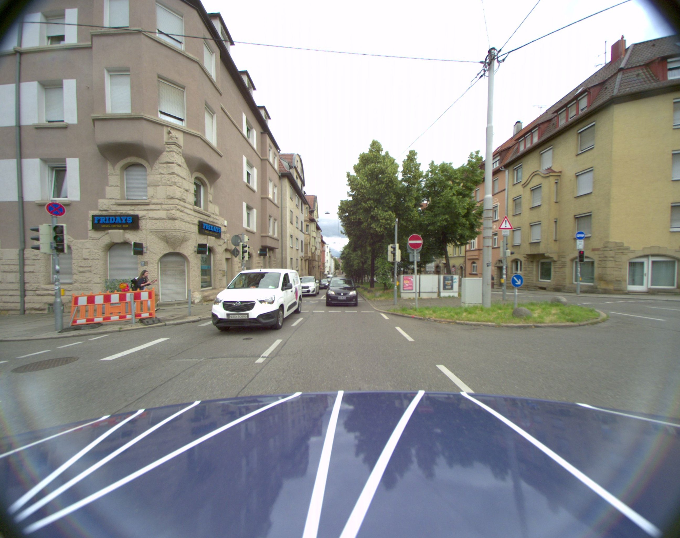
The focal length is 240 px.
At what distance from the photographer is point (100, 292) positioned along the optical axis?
33.2ft

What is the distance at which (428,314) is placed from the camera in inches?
374

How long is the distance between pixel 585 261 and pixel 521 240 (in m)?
6.63

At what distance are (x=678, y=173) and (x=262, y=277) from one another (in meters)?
25.4

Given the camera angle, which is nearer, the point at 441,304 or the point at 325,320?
the point at 325,320

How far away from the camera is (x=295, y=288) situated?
920cm

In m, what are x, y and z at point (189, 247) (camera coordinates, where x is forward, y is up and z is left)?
(10.89, 1.12, 6.93)

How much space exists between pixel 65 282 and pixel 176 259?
481 cm

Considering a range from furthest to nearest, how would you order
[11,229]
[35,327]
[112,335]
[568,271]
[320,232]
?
1. [320,232]
2. [568,271]
3. [11,229]
4. [35,327]
5. [112,335]

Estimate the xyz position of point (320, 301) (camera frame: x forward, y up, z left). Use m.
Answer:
(15.17, -1.91, 1.35)

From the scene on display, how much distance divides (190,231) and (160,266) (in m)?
1.95

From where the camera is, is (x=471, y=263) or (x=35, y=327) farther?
(x=471, y=263)

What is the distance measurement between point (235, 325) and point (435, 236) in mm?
15828

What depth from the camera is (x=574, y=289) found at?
18.7m

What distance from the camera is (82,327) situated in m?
7.27

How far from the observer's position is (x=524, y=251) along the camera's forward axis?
2279cm

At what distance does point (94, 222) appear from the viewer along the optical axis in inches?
389

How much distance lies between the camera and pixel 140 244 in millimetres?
9879

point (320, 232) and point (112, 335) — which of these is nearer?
point (112, 335)

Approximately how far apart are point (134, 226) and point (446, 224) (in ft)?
54.1

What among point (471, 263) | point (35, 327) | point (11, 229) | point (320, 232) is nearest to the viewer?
point (35, 327)

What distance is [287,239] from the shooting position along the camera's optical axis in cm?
2964

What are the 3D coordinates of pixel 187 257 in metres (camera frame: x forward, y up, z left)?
(10.78, 0.66, 6.96)
